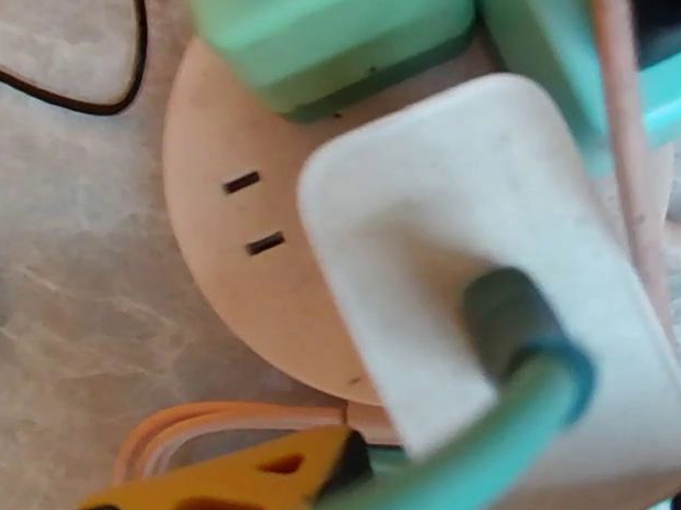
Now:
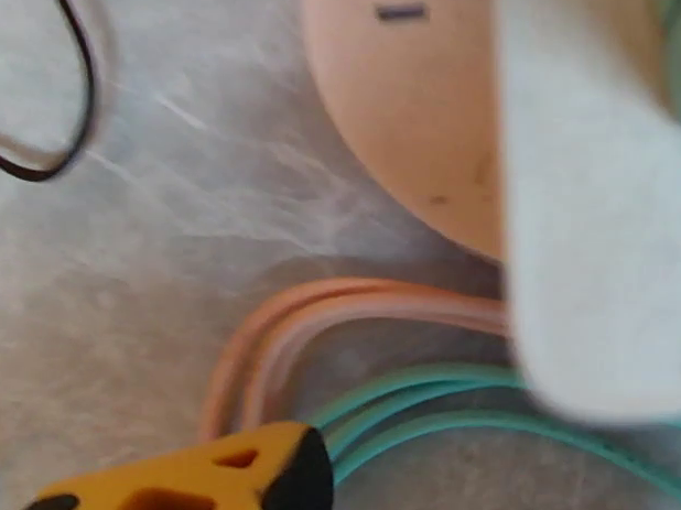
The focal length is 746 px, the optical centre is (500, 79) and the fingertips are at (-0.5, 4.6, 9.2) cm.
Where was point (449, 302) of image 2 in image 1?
[271, 416]
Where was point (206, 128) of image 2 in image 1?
[60, 290]
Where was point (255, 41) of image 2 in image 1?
[80, 212]
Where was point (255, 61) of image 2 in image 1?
[83, 229]
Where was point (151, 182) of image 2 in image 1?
[31, 338]
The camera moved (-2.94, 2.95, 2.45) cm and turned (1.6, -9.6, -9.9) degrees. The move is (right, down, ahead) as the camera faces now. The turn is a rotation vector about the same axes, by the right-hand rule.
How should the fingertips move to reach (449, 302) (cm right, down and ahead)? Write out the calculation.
Match in image 1: (271, 416)
Lens distortion: too large to triangulate
Depth by eye ≈ 12.3 cm
Right of the camera = (x - centre x) · depth / focal length = (449 - 500) · 12.3 / 746 = -0.8 cm
Down from the camera = (y - centre y) · depth / focal length = (302 - 79) · 12.3 / 746 = 3.7 cm
From the fingertips = (right, down, depth) - fingertips = (-0.8, 3.7, 12.3) - (-0.5, 4.6, 9.2) = (-0.3, -0.9, 3.1) cm
Between the fingers? no
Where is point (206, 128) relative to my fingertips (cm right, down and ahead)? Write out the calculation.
Match in image 1: (60, 290)
Lens distortion: too large to triangulate
Depth by eye ≈ 14.5 cm
Right of the camera ≈ -6.1 cm
Down from the camera ≈ 1.0 cm
From the fingertips = (right, down, depth) - fingertips = (-6.1, 1.0, 14.5) - (-0.5, 4.6, 9.2) = (-5.6, -3.6, 5.3) cm
Between the fingers? no
